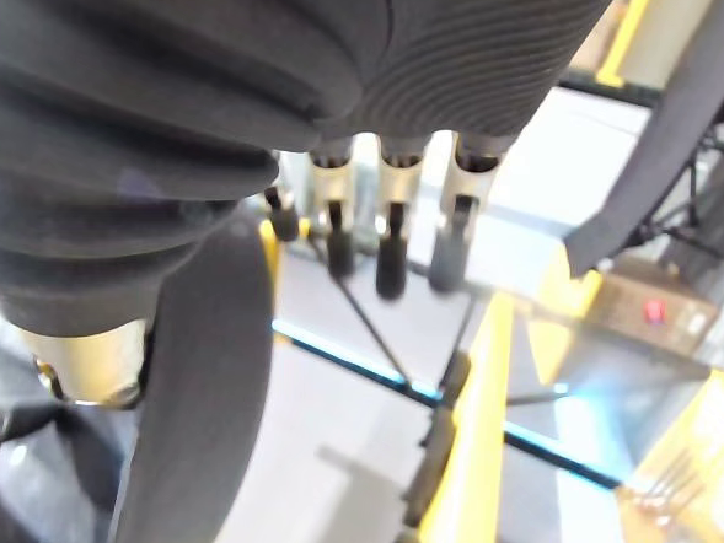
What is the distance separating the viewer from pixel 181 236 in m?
0.068

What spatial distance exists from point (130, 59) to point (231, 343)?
0.099 meters

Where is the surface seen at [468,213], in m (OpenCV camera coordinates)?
(0.037, -0.020, 0.131)

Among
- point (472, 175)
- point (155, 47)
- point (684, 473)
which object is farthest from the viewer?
point (684, 473)

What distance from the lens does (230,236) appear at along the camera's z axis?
0.388 feet

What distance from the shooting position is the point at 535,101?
0.277 ft

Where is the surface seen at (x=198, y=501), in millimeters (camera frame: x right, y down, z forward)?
(-70, 99, 155)

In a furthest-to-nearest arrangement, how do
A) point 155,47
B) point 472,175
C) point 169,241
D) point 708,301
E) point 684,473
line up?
1. point 708,301
2. point 684,473
3. point 472,175
4. point 169,241
5. point 155,47

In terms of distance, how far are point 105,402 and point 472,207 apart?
0.133m

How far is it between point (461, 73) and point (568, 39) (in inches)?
0.68

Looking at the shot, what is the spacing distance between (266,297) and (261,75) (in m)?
0.096

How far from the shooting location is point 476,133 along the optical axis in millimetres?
90

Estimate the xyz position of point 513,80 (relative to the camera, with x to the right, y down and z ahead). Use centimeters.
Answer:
(2.8, -3.6, 7.3)

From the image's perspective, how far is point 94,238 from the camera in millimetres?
57

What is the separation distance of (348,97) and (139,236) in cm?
4.3

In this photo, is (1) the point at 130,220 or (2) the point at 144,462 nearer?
(1) the point at 130,220

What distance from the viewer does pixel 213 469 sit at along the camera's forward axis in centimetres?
15.3

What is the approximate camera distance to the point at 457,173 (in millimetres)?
119

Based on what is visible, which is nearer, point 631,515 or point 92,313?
point 92,313

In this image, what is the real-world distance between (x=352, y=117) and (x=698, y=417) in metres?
1.071

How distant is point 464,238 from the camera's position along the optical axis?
0.138m

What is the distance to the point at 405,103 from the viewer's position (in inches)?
3.12

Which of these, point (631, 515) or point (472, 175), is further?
point (631, 515)
